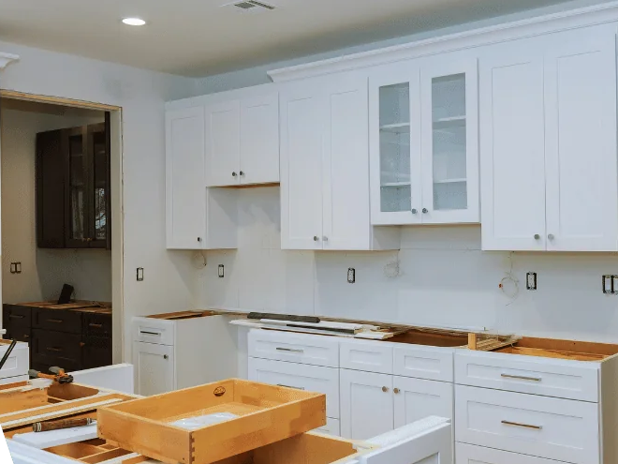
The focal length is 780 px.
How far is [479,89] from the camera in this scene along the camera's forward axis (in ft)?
12.5

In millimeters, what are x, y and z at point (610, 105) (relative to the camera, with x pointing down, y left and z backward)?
(-565, -1347, -3392)

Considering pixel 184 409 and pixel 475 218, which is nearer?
pixel 184 409

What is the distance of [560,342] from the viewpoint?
3828mm

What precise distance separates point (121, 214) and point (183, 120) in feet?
2.51

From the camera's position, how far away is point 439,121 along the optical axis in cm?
401

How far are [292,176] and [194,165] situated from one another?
960 millimetres

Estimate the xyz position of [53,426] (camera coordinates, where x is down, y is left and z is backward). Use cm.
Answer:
(56, 74, -234)

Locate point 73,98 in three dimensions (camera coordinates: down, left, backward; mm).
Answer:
(-849, 1495, -5106)

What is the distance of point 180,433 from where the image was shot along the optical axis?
173cm

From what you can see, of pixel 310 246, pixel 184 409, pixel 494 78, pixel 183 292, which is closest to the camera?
pixel 184 409

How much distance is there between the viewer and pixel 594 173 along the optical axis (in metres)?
3.44

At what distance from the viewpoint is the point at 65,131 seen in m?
6.45

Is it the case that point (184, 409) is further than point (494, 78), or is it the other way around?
point (494, 78)

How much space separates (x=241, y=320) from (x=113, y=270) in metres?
0.97

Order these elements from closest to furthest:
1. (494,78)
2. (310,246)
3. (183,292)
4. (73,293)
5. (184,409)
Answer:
(184,409) < (494,78) < (310,246) < (183,292) < (73,293)

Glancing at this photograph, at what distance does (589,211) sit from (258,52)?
7.95ft

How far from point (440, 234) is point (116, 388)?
2.02 m

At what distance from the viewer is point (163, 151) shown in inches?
221

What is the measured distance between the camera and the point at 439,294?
4.41m

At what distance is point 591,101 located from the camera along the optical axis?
11.3 ft

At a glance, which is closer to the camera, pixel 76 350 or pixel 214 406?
pixel 214 406

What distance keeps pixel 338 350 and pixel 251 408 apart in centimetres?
202
